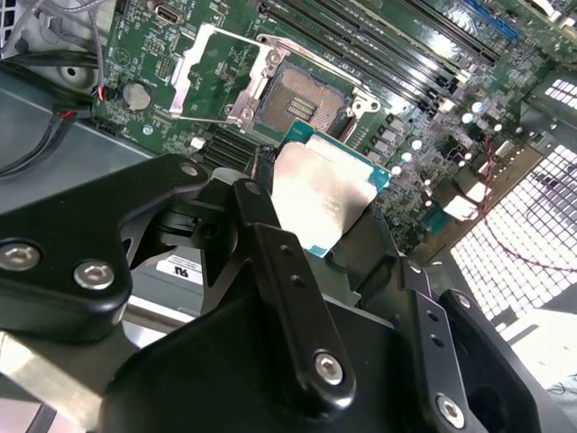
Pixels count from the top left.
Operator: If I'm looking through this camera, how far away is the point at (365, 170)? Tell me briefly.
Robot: Approximately 148 mm.
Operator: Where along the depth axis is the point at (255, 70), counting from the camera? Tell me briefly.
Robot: 253 mm.
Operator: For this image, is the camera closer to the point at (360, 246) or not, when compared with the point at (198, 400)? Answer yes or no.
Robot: No.
